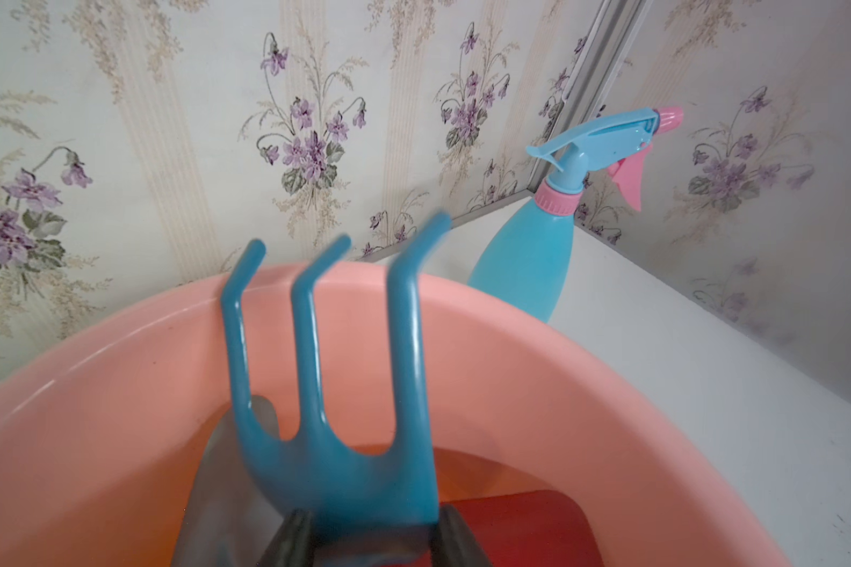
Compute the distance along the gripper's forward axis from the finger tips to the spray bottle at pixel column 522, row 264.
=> For the fingertips to be even with the spray bottle at pixel column 522, row 264, the arm must advance 0.227 m.
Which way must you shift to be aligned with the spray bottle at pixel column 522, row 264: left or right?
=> In this image, the spray bottle at pixel column 522, row 264 sits on the gripper's right.
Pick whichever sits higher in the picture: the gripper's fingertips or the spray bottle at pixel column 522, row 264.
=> The spray bottle at pixel column 522, row 264 is higher in the picture.
